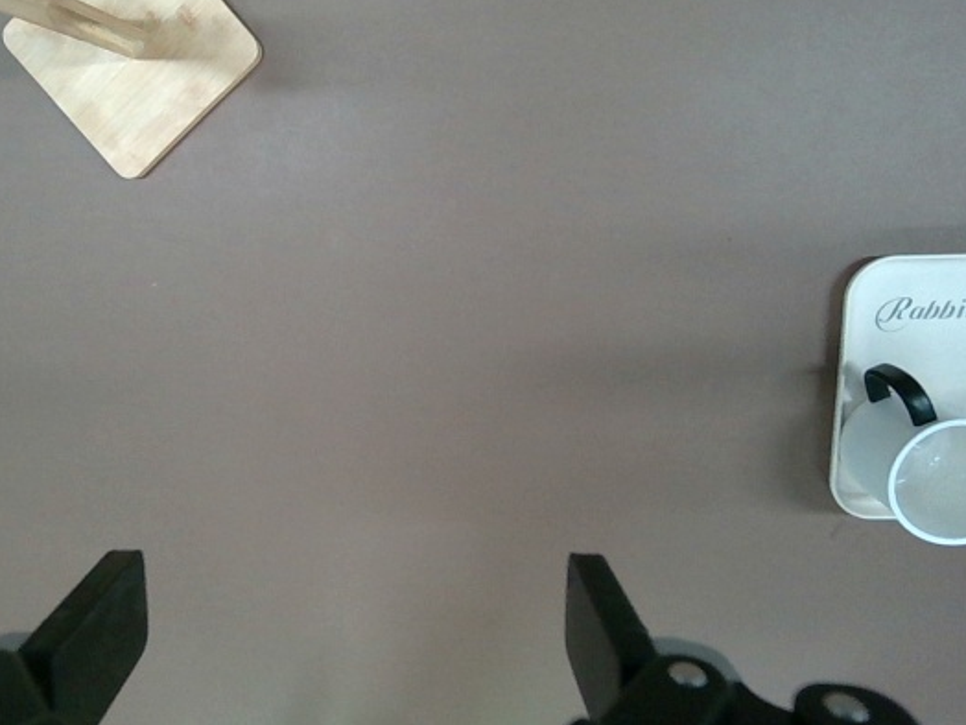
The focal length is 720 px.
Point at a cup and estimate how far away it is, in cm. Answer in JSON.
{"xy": [930, 463], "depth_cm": 57.8}
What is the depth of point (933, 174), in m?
0.544
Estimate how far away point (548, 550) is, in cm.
63.5
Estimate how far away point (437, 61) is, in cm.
56.5
